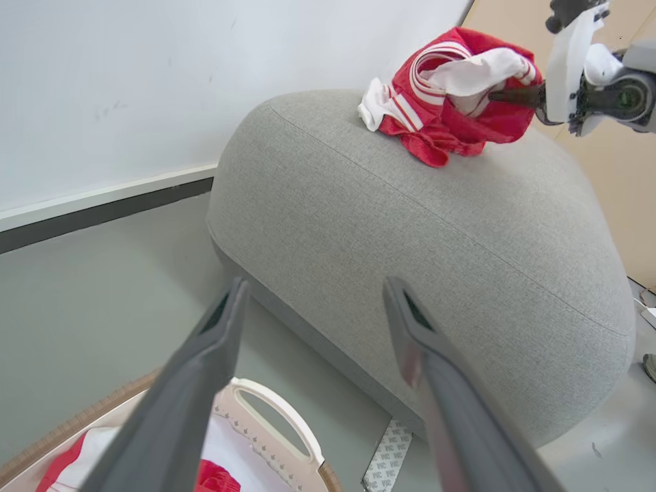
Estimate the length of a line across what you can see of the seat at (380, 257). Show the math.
Actual size: about 55.6 cm
Endpoints: (206, 219), (636, 314)
Size in the image = sqrt((636 - 206)^2 + (314 - 219)^2) = 440 px
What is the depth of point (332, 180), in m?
0.386
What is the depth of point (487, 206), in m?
0.367
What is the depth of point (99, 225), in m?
0.602
